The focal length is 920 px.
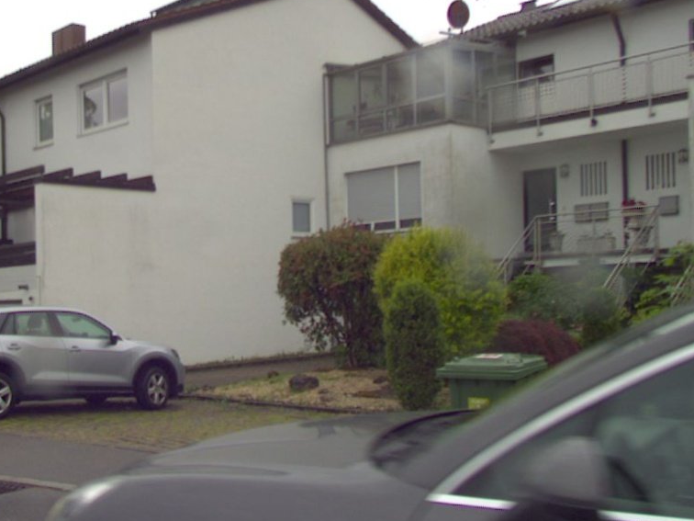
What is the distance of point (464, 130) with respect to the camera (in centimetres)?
2281

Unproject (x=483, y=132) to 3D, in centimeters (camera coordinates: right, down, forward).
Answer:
(311, -297, 2355)

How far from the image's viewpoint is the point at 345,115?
25414mm

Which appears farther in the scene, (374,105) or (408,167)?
(374,105)

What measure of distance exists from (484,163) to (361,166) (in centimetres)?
291

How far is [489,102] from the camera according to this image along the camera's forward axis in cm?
2360

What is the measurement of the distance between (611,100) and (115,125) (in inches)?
455

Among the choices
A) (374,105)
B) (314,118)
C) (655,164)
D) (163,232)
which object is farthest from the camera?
(374,105)

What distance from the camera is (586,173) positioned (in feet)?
78.1

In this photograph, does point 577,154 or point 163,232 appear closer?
point 163,232

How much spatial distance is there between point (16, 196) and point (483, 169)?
36.9 ft

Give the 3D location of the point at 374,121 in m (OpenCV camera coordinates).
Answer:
(0.58, -3.43, 24.36)

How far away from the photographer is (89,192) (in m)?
18.6

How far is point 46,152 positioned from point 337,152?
757 cm

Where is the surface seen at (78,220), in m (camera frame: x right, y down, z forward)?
(-5.49, -0.83, 18.30)

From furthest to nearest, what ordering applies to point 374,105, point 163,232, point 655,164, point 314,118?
point 374,105 → point 314,118 → point 655,164 → point 163,232

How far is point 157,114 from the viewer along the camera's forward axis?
20.1m

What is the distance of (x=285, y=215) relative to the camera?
23247 millimetres

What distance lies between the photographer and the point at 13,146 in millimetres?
23831

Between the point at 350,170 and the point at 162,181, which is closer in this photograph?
the point at 162,181

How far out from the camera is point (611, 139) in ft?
76.1

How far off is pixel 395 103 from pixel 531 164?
12.5 feet

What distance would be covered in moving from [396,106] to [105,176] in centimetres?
735
